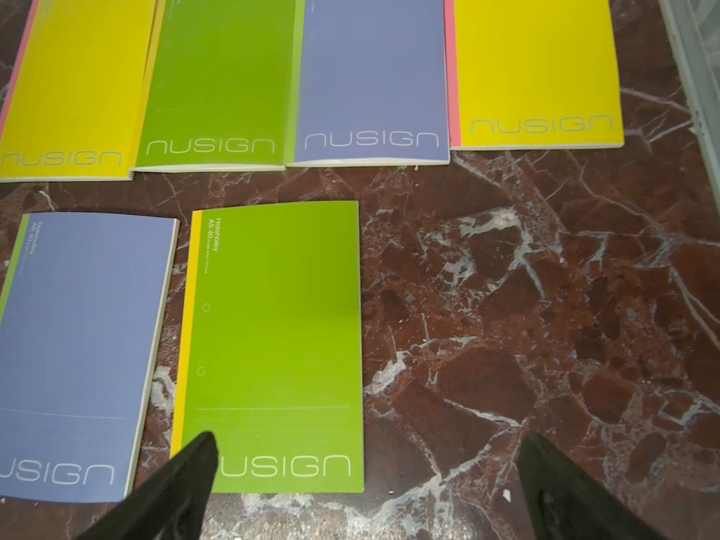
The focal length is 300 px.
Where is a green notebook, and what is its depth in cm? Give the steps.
Position in the image: (270, 357)
Edges: (180, 349), (360, 346)
Span in pixels = √((360 − 180)² + (349 − 346)²) = 180 px
Actual span ≈ 14.9 cm
Distance = focal length × actual span / span in pixels = 300 × 14.9 / 180 = 24.8 cm
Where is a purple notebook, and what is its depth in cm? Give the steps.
Position in the image: (372, 117)
Edges: (299, 83), (446, 83)
Span in pixels = 446 − 299 = 147 px
Actual span ≈ 13.9 cm
Distance = focal length × actual span / span in pixels = 300 × 13.9 / 147 = 28.4 cm
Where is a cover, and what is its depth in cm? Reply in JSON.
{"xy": [51, 437], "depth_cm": 24.2}
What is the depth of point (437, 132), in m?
0.272
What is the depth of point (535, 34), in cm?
28.3
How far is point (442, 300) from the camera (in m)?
0.250
